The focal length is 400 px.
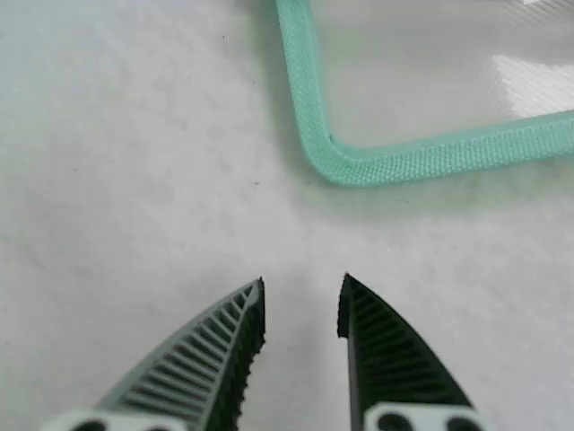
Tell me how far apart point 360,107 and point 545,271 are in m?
0.107

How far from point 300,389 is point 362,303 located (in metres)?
0.078

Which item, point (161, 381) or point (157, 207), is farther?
point (157, 207)

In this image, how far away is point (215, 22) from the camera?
195mm

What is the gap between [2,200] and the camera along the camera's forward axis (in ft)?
0.647

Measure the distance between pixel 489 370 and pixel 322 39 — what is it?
163 mm

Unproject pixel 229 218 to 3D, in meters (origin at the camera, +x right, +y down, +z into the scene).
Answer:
(-0.027, 0.000, 0.185)

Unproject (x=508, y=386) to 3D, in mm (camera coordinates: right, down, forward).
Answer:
(91, 70, 168)

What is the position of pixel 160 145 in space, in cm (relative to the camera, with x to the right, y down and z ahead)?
(-6.1, -3.5, 19.2)

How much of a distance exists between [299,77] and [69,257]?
136mm

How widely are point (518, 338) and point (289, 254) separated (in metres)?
0.103

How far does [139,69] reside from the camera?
19.9 centimetres

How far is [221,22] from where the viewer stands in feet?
0.639

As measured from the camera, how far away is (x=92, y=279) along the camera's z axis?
19.0cm

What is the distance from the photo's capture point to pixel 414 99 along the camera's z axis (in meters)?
0.186

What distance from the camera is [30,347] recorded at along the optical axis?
0.622 ft

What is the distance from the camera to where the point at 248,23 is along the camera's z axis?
19.0 cm

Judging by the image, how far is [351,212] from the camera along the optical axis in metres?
0.182

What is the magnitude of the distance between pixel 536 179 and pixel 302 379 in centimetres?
13.3

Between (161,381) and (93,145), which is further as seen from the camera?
(93,145)
